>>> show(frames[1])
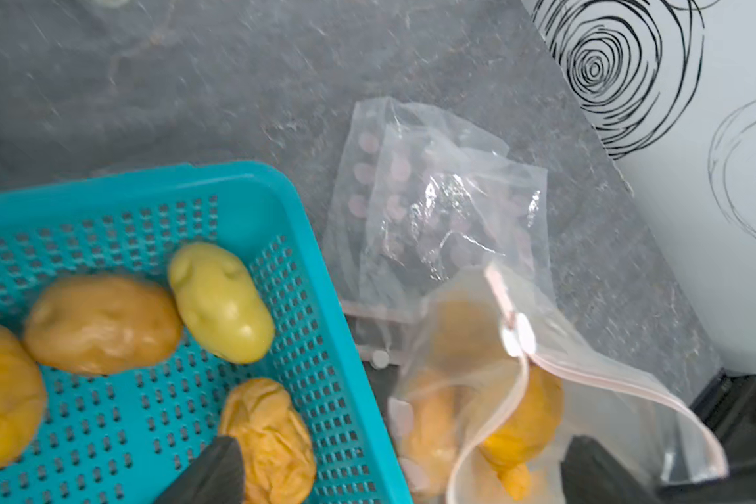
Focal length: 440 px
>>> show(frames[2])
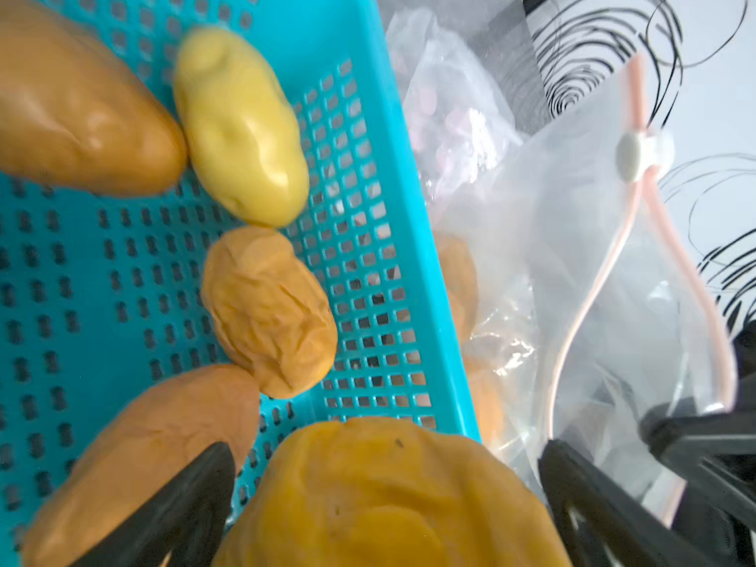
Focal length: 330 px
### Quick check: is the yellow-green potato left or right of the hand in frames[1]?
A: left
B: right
A

